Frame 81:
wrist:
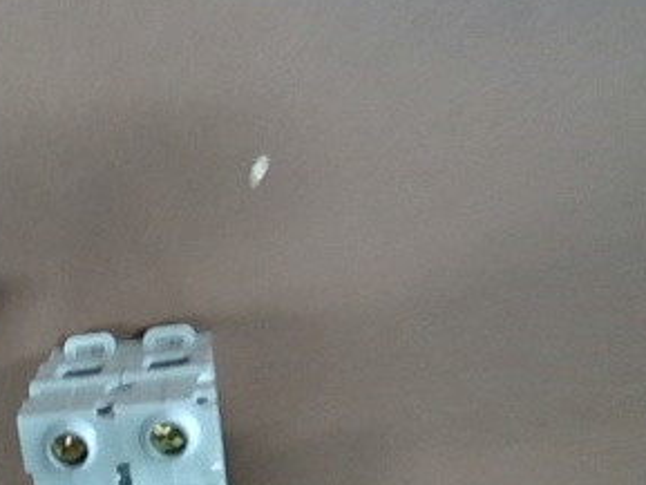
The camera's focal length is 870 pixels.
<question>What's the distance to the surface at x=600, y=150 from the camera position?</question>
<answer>The image puts the surface at x=600, y=150 at a depth of 197 mm.</answer>
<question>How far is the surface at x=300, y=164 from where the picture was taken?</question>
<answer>Measured from the camera, the surface at x=300, y=164 is 188 mm away.</answer>
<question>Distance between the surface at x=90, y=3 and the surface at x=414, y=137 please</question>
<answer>The surface at x=90, y=3 and the surface at x=414, y=137 are 75 mm apart.</answer>
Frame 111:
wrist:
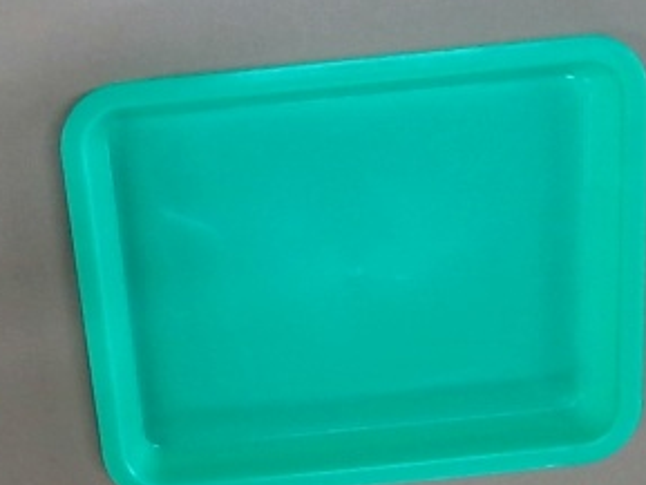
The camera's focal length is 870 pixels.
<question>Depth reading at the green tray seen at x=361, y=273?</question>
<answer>Along the camera's viewing axis, the green tray seen at x=361, y=273 is 544 mm out.</answer>
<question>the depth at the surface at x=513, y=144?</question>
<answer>The surface at x=513, y=144 appears at a camera distance of 535 mm.</answer>
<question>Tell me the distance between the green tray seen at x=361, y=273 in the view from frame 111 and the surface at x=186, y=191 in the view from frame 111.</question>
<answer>The vector from the green tray seen at x=361, y=273 in the view from frame 111 to the surface at x=186, y=191 in the view from frame 111 has a length of 119 mm.</answer>
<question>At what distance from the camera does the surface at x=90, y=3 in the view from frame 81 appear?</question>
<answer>Measured from the camera, the surface at x=90, y=3 in the view from frame 81 is 174 mm away.</answer>
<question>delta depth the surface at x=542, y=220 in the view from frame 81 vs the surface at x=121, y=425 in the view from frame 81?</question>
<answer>Taking the surface at x=121, y=425 in the view from frame 81 as the reference, the surface at x=542, y=220 in the view from frame 81 is farther away by 49 mm.</answer>
